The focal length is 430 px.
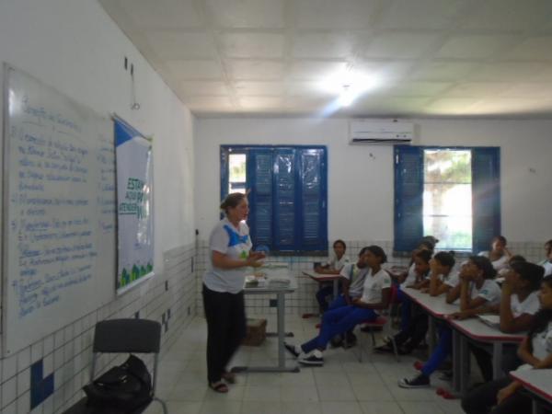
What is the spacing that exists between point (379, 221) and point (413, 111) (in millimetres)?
1583

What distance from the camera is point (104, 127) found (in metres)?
2.78

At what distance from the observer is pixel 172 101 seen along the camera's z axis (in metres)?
4.75

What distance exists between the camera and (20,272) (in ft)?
6.07

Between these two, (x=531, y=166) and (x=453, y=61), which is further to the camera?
(x=531, y=166)

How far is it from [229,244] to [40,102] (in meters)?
1.69

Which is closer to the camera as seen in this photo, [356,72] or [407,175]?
[356,72]

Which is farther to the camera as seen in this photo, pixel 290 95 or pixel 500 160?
pixel 500 160

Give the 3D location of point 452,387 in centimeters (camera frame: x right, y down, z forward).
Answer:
(141, 144, 342)

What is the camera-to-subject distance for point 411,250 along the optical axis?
6105mm

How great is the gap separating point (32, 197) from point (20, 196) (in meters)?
0.09

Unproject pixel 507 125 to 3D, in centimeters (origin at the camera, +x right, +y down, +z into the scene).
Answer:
(337, -118, 623)

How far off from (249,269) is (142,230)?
1.96 m

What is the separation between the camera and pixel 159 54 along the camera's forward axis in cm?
366

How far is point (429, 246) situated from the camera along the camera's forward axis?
541cm

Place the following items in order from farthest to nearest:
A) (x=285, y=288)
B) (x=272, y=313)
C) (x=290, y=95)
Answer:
1. (x=272, y=313)
2. (x=290, y=95)
3. (x=285, y=288)

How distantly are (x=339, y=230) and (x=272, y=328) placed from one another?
67.9 inches

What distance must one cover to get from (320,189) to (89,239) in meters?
4.04

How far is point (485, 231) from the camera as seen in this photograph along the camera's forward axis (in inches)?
242

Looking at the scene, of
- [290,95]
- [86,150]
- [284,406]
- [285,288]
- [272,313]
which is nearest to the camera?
[86,150]

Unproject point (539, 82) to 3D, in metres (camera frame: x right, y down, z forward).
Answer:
(2.73, -1.29, 4.44)

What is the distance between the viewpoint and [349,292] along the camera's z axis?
14.4ft

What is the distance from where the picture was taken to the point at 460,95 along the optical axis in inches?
194
